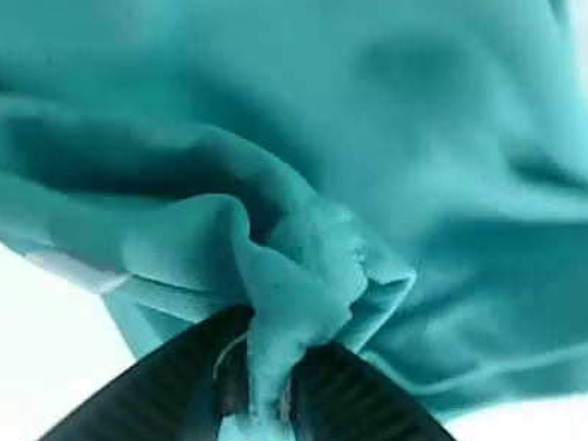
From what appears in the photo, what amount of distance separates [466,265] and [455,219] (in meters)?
0.01

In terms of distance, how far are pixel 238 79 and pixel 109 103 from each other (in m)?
0.03

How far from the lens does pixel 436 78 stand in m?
0.14

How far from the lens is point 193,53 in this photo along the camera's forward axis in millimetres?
142

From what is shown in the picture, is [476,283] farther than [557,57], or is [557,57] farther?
[476,283]

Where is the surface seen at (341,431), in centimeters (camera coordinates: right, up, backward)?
(0.7, -3.1, -9.9)

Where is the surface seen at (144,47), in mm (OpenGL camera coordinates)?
(-31, 36, -141)

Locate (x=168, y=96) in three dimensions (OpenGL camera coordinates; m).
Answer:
(-0.027, 0.027, -0.146)

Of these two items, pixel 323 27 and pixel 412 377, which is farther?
pixel 412 377

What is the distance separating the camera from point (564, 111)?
13.7 centimetres

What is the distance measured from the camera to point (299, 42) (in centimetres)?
13.9

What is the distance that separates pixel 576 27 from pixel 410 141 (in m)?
0.04

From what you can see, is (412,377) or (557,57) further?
(412,377)

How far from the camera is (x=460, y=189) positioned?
146 mm

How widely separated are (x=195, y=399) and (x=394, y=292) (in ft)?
0.22

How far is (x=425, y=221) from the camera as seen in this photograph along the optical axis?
151 mm

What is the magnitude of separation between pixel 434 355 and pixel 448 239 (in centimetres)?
3.0

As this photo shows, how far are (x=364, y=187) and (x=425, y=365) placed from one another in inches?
1.91

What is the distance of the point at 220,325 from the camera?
128mm

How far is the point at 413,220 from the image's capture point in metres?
0.15

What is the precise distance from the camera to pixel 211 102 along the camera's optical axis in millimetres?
146
